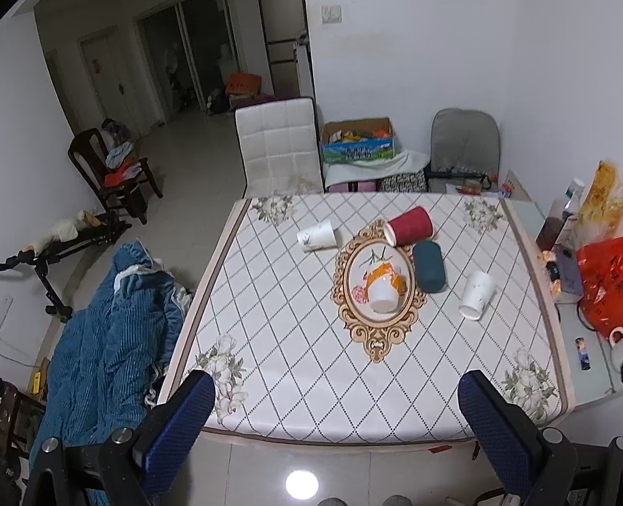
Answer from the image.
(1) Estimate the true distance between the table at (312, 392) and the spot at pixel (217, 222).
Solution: 183.1 cm
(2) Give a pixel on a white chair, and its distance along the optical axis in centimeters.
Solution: (278, 148), 146.7 cm
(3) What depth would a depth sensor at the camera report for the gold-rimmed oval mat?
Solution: 61.3 cm
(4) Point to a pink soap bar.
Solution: I can't tell, because I don't see any pink soap bar.
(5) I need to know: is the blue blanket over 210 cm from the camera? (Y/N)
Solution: N
